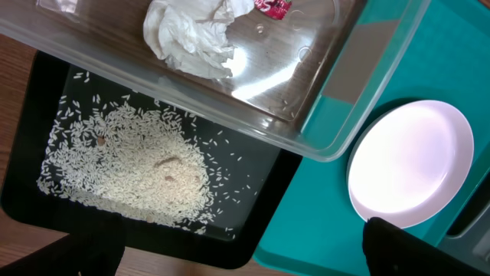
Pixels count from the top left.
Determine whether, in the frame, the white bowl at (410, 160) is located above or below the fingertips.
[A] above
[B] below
A
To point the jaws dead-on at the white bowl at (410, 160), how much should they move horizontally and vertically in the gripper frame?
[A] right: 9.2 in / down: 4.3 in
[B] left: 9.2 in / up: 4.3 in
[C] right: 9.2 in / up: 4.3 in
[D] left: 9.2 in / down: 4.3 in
A
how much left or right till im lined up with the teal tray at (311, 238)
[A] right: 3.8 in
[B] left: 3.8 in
A
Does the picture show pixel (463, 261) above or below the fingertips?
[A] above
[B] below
B
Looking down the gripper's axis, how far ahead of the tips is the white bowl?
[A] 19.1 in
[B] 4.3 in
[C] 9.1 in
C
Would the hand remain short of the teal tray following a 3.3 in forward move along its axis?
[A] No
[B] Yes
B
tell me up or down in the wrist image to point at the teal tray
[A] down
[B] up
A
